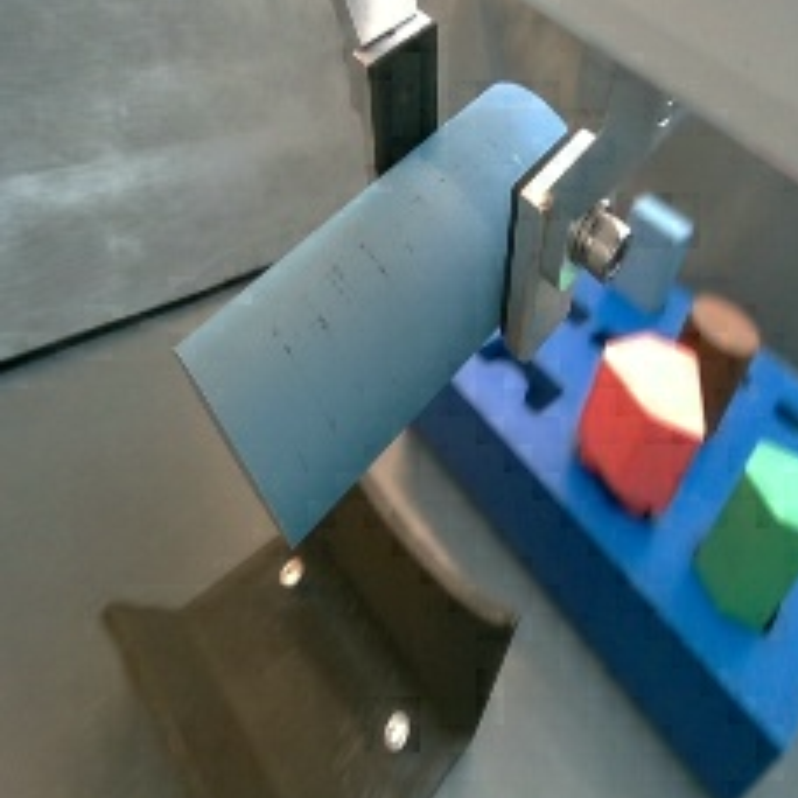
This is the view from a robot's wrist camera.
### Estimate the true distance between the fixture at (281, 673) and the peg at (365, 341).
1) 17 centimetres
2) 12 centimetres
1)

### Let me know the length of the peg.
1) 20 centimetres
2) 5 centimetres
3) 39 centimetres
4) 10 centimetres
4)

